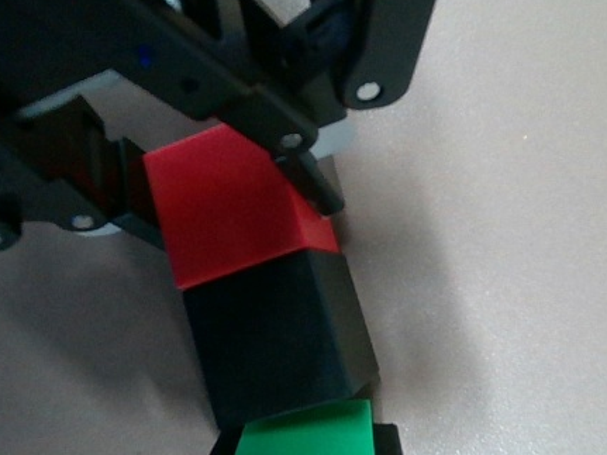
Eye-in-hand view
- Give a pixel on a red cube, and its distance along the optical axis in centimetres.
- [237, 202], 13.3cm
